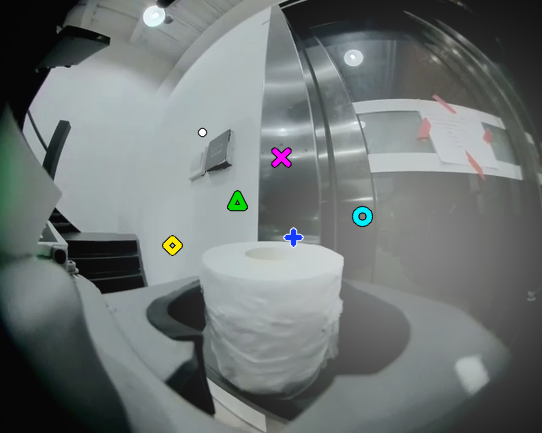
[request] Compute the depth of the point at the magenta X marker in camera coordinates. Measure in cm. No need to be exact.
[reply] 15 centimeters from the camera.
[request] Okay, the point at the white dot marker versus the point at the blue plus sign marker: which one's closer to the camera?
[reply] The point at the blue plus sign marker sits closer.
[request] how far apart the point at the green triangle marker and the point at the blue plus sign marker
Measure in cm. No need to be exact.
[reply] Around 15 centimeters, point to point.
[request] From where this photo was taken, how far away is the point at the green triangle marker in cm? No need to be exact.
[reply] The depth is 24 centimeters.
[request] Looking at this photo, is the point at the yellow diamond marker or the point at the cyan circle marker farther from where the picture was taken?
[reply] The point at the yellow diamond marker is further.
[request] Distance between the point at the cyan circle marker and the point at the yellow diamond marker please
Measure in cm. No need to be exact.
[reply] It comes to 58 centimeters.
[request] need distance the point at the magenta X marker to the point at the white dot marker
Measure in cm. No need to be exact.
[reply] I get 37 centimeters.
